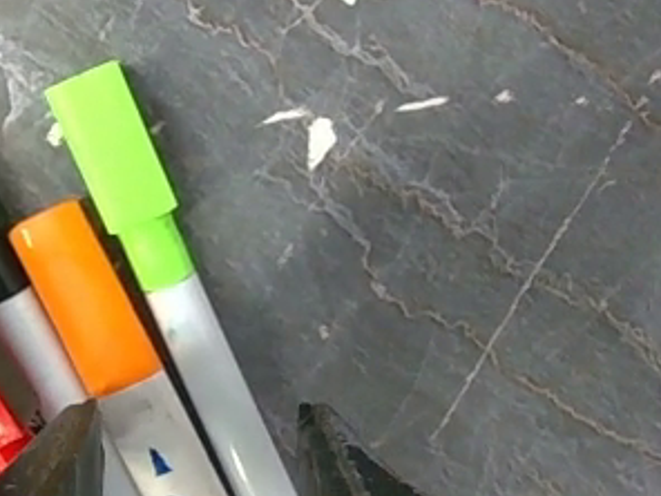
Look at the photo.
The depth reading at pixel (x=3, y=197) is 15.2 cm.
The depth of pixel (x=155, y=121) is 15.4 cm.
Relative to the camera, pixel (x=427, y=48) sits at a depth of 15.8 cm.
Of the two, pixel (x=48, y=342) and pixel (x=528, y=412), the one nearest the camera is pixel (x=48, y=342).
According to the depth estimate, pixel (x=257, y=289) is 16.0 cm from the camera.
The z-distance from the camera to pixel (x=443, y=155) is 16.1 cm.
